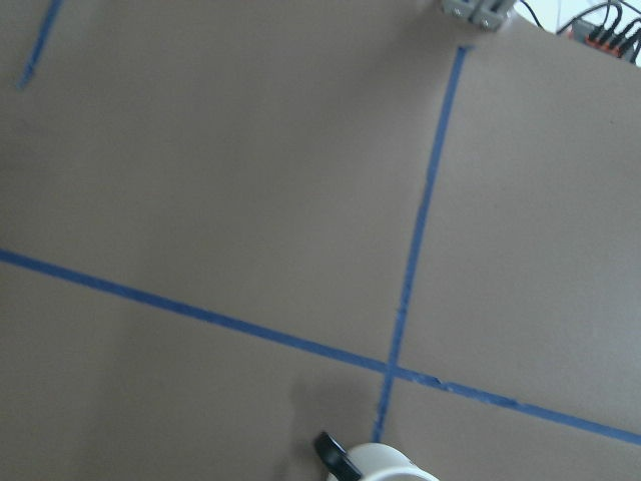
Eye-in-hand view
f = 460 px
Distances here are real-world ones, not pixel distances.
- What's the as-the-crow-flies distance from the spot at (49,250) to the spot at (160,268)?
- 99 mm.
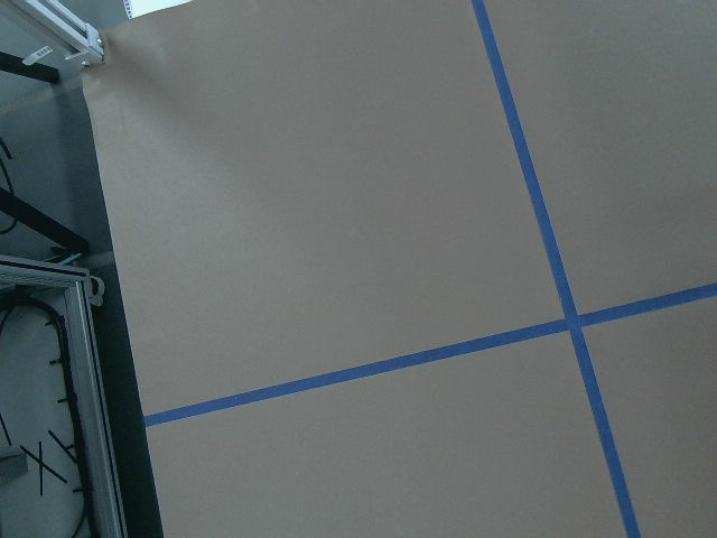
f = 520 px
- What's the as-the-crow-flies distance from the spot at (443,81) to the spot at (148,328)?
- 367 mm.
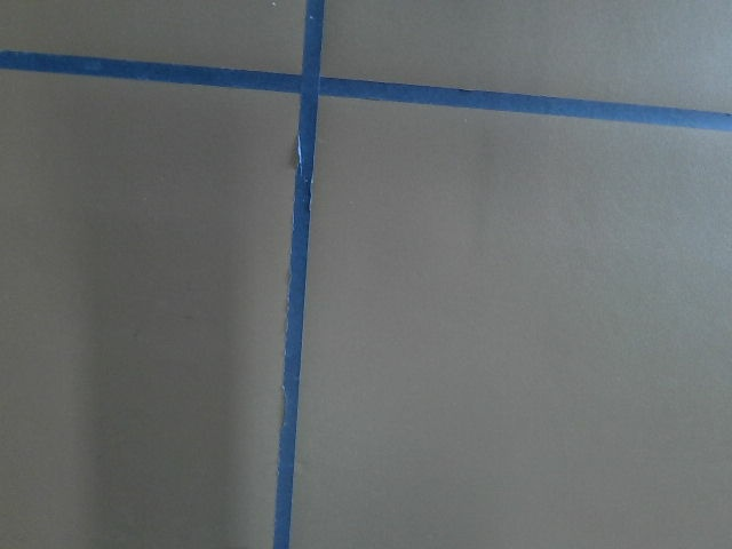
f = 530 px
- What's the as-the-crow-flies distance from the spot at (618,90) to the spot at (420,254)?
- 144 mm.
